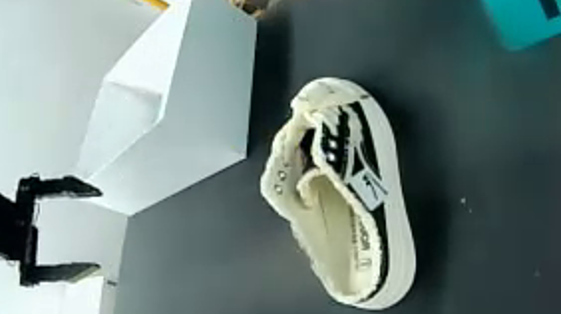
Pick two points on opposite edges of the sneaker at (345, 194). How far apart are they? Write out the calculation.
True size ≈ 11.7 cm
Endpoints: (274, 208), (399, 184)
Apparent size = √((399 − 274)² + (208 − 184)²) = 127 px
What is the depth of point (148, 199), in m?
0.758
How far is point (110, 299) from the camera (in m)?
1.225
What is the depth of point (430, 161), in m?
0.372
